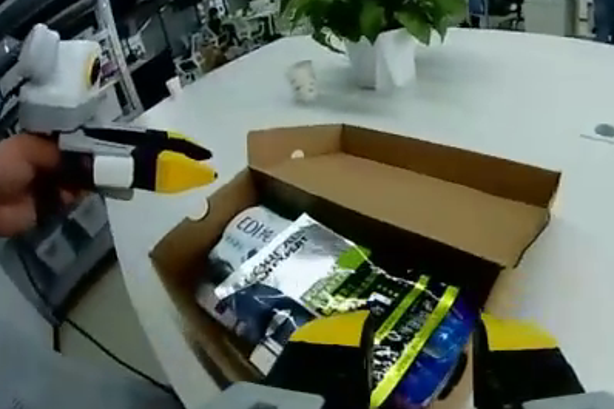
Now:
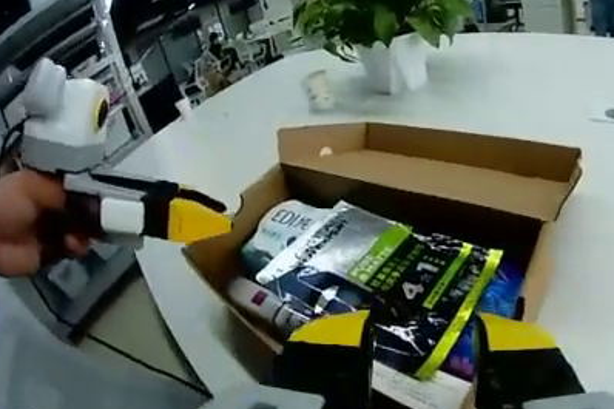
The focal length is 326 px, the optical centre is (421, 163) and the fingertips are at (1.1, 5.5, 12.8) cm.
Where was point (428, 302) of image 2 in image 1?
[377, 336]
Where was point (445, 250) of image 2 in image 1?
[400, 281]
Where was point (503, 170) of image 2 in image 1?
[479, 188]
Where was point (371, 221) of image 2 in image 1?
[331, 240]
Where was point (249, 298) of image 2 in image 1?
[212, 306]
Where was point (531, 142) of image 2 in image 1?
[510, 162]
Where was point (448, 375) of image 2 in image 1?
out of view
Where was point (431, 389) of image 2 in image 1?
out of view
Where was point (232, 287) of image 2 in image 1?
[197, 293]
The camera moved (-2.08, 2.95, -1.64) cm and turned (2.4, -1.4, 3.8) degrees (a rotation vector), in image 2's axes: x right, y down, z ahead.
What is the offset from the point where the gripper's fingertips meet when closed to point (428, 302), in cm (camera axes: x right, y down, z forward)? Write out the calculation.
Same point in image 1: (377, 336)
Lens distortion: too large to triangulate
Estimated depth ~ 19.5 cm
Right of the camera ~ 0.4 cm
Down from the camera ~ 8.8 cm
From the fingertips = (right, down, depth) - fingertips = (0.4, 8.8, 19.5) - (1.1, 5.5, 12.8) = (-0.7, 3.3, 6.7) cm
If I closed now, would that point be between the fingertips? no
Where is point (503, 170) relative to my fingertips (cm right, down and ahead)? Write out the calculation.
Same point in image 1: (479, 188)
Lens distortion: small
Corrected for the turn = (479, 188) rotated by (-2.4, 1.4, -3.8) degrees = (489, 198)
Parallax in y = 198 - 170 = 28 px
Pixels from centre = 198 - 163 = 35 px
Depth = (focal length * move down - pixels from centre * move ahead) / parallax = (326 * 2.95 - 35 * (-1.64)) / 28 = (961.7 - (-57.4)) / 28 = 1019.1 / 28 = 36.4 cm
Right of the camera ~ 9.4 cm
Down from the camera ~ 0.8 cm
From the fingertips = (right, down, depth) - fingertips = (9.4, 0.8, 36.4) - (1.1, 5.5, 12.8) = (8.3, -4.7, 23.6) cm
If I closed now, would that point be between the fingertips? no
